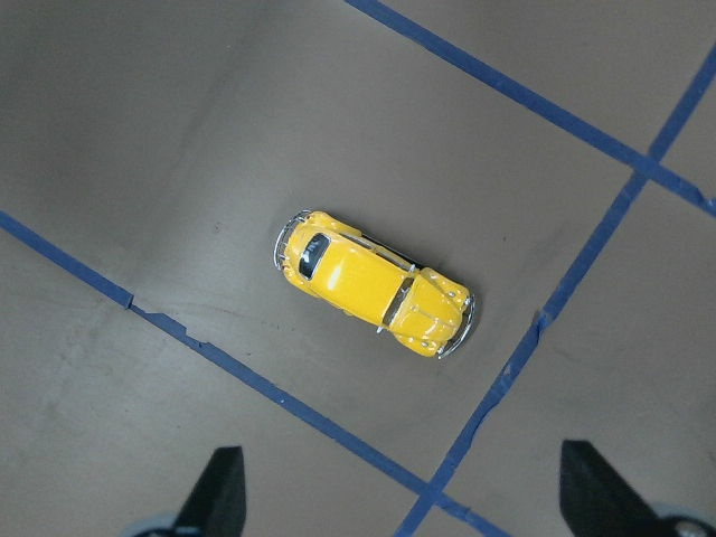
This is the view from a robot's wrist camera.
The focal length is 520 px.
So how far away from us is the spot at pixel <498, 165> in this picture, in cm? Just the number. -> 31.1
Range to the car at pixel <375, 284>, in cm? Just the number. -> 28.9
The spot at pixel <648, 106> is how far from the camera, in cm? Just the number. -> 29.9
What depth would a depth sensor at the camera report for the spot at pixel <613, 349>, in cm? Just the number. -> 31.3
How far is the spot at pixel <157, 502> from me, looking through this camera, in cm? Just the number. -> 35.5
